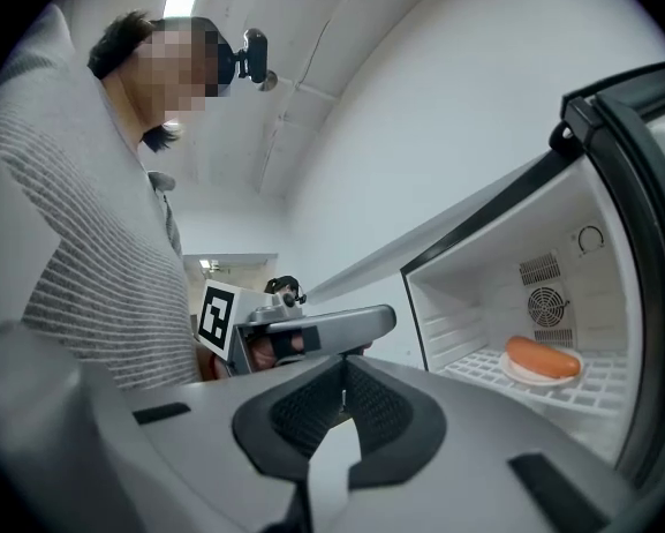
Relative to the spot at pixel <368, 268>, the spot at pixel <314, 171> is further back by 1.6 ft.
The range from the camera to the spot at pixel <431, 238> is 2.9 ft.
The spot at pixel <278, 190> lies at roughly 8.5 ft from the camera.
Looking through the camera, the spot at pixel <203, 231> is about 6.7 ft away.
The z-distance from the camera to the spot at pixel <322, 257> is 5.6 ft.
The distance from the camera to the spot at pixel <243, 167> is 7.4 ft.
